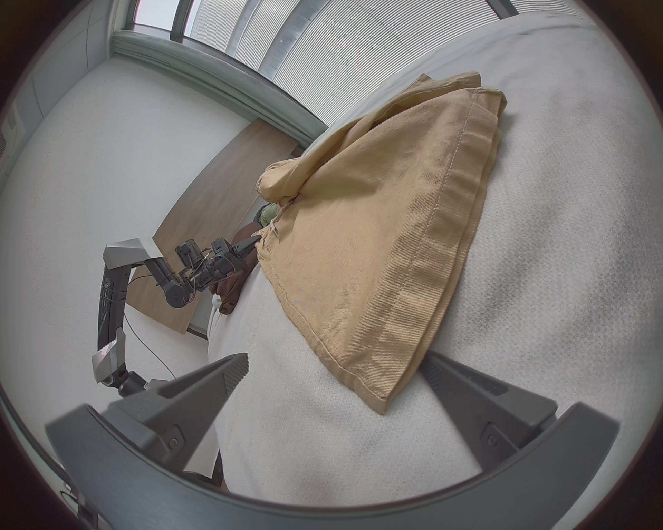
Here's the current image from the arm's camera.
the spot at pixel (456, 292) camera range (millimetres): 71
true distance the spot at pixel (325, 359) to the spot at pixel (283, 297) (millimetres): 120
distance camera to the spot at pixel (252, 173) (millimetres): 1034
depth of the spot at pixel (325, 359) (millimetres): 112
